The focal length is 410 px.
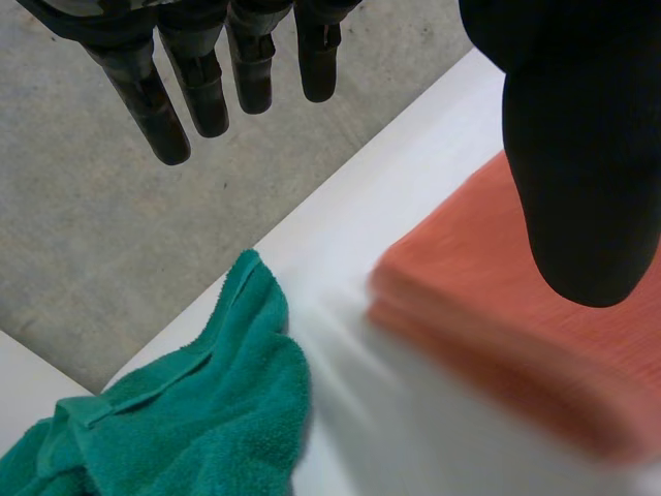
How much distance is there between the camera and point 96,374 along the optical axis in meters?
0.608

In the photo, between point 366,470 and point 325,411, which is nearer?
point 366,470

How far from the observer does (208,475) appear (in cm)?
18.2

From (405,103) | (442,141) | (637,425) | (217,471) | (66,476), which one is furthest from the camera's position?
(405,103)

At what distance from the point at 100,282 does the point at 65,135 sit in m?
0.206

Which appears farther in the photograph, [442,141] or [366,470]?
[442,141]

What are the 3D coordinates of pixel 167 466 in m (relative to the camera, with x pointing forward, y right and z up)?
(0.218, -0.089, -0.117)

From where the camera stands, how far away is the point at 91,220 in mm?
565

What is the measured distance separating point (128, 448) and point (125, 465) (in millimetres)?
11

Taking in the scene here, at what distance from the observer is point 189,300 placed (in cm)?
63.2

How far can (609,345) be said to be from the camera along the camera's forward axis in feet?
0.525

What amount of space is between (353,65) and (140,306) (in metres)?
0.501

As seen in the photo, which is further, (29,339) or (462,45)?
(462,45)

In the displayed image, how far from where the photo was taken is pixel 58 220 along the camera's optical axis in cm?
55.1

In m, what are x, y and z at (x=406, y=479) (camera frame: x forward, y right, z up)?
(0.173, 0.032, -0.098)

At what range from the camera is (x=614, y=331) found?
0.535ft

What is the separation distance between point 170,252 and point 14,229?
0.198m

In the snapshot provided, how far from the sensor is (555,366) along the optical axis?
6.62 inches

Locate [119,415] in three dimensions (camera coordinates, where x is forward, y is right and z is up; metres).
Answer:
(0.272, -0.144, -0.111)

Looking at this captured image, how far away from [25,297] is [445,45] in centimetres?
76.0

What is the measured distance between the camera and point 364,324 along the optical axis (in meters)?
0.279

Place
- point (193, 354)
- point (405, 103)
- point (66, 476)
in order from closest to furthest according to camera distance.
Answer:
point (66, 476) < point (193, 354) < point (405, 103)

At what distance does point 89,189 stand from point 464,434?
0.572 m
